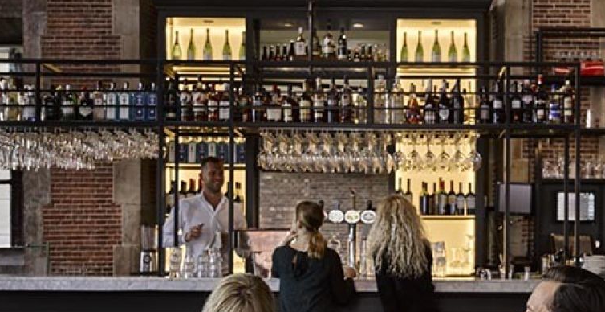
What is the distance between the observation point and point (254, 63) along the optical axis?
8.64 meters

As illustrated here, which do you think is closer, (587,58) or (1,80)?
(1,80)

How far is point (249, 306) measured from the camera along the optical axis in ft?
12.7

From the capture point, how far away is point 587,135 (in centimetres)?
1090

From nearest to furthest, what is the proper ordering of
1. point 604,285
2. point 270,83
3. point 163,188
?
1. point 604,285
2. point 163,188
3. point 270,83

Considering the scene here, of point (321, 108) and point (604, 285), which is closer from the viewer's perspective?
point (604, 285)

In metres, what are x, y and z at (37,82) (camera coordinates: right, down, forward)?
(-1.86, -0.51, 8.76)

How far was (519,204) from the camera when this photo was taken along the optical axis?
10.7m

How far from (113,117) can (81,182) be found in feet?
9.41

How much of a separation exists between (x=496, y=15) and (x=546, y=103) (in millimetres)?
2576

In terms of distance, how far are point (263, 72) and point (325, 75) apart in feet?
1.92

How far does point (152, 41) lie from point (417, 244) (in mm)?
5359

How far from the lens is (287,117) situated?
28.9ft

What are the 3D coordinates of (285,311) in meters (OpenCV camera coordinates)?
(-0.10, 0.93, 7.25)

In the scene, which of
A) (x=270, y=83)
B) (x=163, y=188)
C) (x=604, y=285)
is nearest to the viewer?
(x=604, y=285)

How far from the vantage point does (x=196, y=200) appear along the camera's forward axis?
31.0ft

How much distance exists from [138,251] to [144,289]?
4.05 m

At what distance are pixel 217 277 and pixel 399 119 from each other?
6.66 ft

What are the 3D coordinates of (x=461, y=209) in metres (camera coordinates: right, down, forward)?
(1.46, 0.49, 11.02)

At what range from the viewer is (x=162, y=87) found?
27.5ft

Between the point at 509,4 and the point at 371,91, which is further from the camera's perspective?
the point at 509,4

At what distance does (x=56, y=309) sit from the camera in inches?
303

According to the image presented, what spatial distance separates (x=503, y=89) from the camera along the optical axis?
983 cm
